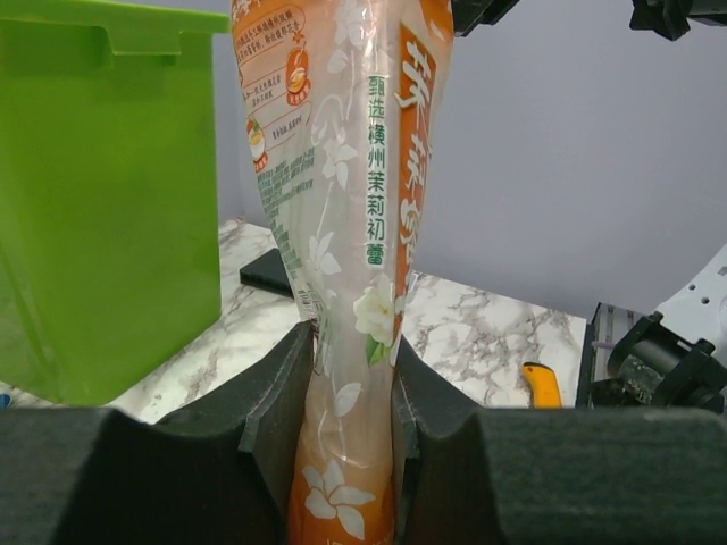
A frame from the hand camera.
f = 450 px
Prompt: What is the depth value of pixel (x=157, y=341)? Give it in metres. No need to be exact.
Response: Estimated at 0.52 metres.

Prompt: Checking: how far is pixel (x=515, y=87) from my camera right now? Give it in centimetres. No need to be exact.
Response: Approximately 65 centimetres.

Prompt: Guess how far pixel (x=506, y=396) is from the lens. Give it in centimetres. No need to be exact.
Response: It's roughly 53 centimetres from the lens.

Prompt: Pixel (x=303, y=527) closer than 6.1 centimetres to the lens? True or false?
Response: False.

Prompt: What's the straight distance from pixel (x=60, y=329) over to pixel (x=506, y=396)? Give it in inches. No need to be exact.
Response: They're about 19 inches apart.

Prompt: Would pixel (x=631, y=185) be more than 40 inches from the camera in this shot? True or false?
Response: False.

